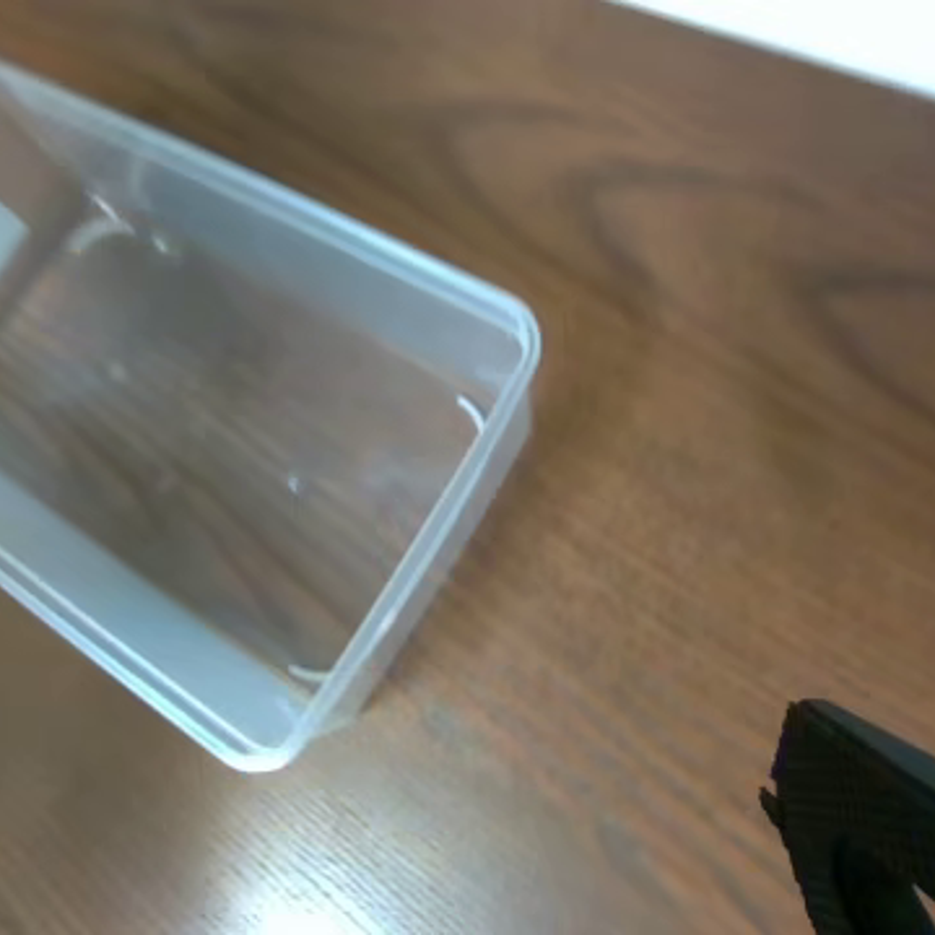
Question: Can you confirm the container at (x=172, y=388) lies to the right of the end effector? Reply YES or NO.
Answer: NO.

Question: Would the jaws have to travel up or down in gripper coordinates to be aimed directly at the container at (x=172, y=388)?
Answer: down

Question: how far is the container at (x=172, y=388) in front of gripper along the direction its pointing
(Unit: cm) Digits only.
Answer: 34.0

